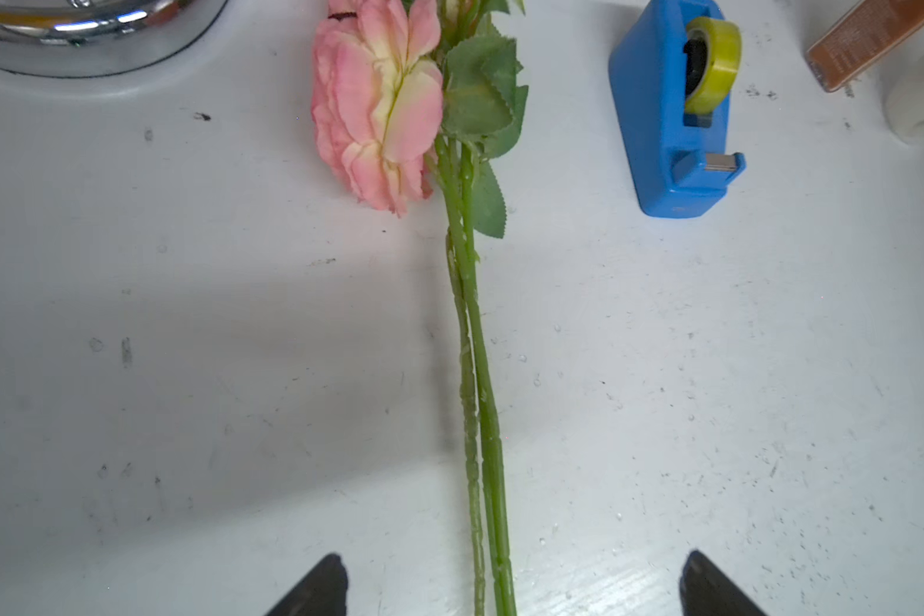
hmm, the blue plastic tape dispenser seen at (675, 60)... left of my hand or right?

Horizontally, the blue plastic tape dispenser seen at (675, 60) is offset from the gripper to the right.

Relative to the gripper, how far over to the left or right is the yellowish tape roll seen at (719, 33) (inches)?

The off-center distance of the yellowish tape roll seen at (719, 33) from the gripper centerline is 5 in right.

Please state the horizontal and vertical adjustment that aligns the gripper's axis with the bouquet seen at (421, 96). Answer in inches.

The in-plane displacement from the gripper axis to the bouquet seen at (421, 96) amounts to 1 in left and 4 in up.

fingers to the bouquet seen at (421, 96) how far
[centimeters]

The gap from the gripper tips to the bouquet seen at (421, 96) is around 15 cm.

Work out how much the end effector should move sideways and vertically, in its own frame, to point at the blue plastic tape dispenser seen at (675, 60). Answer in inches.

To center the blue plastic tape dispenser seen at (675, 60) on the tool axis, the gripper moves 4 in right and 5 in up.

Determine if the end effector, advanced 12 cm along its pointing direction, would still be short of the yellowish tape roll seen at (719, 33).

yes

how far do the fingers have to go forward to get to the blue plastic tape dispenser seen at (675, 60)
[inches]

The approach depth from the fingertips to the blue plastic tape dispenser seen at (675, 60) is about 8 in.

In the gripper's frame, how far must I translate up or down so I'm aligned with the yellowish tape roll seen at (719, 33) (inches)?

The up/down offset of the yellowish tape roll seen at (719, 33) from the tool axis, in the gripper frame, is 5 in up.

